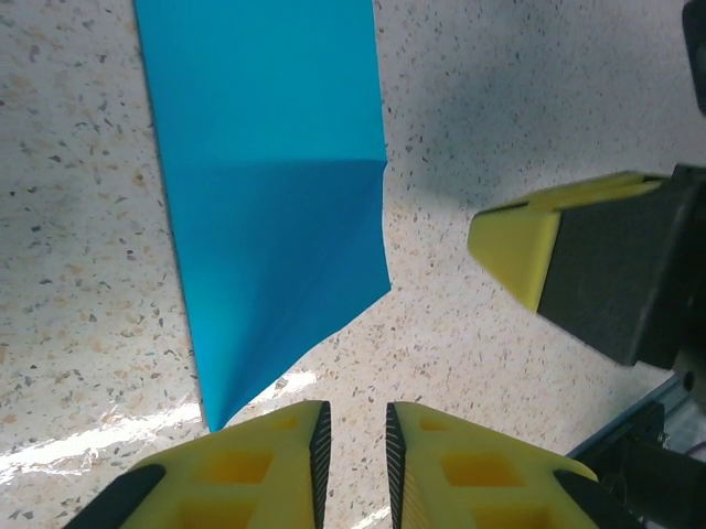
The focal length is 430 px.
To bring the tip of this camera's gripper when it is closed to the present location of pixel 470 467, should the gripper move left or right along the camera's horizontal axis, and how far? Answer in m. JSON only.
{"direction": "right", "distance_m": 0.018}

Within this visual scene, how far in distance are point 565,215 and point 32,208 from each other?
16.2 cm

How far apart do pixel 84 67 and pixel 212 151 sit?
4.4 centimetres

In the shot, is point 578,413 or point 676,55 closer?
point 578,413

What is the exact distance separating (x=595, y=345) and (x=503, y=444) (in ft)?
0.30

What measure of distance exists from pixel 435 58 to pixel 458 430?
19.7cm

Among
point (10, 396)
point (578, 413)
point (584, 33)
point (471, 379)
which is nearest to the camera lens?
point (10, 396)

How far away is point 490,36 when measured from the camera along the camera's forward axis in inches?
9.54

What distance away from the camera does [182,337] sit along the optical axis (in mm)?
153

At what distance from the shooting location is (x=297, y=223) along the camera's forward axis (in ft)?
0.58

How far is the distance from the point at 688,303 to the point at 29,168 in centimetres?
20.3

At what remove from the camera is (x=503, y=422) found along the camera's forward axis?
0.924 ft

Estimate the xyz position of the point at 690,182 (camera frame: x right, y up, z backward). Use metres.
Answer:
(0.099, 0.024, -0.125)

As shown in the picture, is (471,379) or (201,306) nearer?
(201,306)

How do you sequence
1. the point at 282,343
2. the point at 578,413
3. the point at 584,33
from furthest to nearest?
the point at 578,413 → the point at 584,33 → the point at 282,343

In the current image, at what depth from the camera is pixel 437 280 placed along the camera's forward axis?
9.14 inches

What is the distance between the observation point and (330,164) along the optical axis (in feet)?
0.61

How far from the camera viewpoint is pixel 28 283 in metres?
0.12

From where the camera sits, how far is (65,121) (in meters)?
0.13

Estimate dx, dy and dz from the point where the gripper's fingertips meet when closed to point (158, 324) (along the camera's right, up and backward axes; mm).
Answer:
(-69, 13, -55)

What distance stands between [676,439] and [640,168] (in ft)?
1.11

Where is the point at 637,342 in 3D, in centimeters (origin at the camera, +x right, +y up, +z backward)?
(9.0, -2.5, -13.4)

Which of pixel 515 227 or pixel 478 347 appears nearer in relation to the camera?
pixel 515 227

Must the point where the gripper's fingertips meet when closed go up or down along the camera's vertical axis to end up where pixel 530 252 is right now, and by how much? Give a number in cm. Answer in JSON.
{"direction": "up", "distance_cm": 3.8}

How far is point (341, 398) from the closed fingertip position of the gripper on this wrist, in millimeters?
109

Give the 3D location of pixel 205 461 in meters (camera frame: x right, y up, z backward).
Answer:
(-0.022, -0.030, -0.065)

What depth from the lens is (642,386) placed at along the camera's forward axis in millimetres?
429
